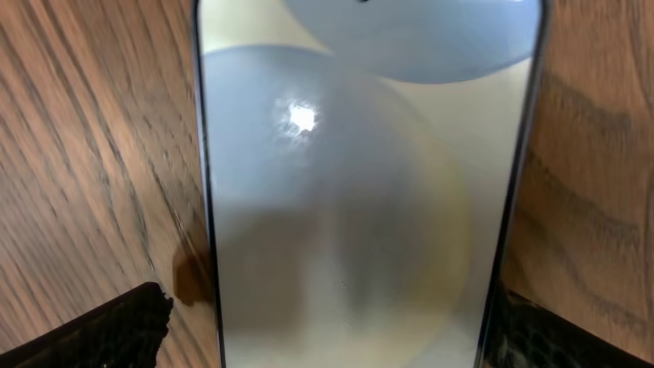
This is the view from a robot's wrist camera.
Question: Give the sideways, vertical and forward/back distances from the fingertips to the phone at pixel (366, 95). Use inches.
Answer: 0.4 in to the right, then 2.2 in up, then 0.5 in forward

